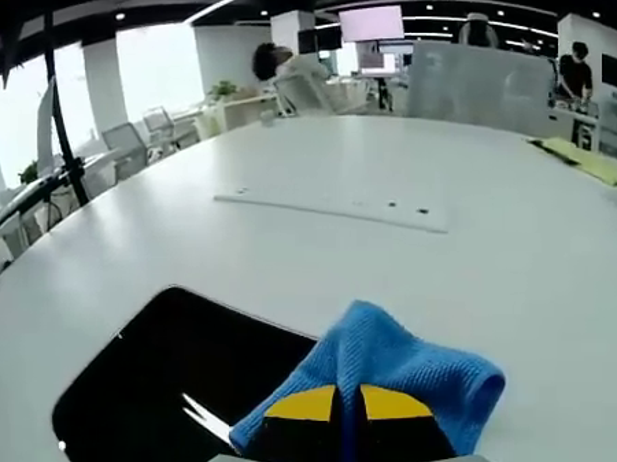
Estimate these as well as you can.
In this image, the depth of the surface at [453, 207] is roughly 277mm.
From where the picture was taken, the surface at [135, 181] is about 579mm away.
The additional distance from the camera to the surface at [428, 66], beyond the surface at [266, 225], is 459mm.
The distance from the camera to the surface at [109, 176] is 2244mm.
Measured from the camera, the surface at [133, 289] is 227mm away.
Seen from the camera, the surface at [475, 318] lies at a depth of 154mm.
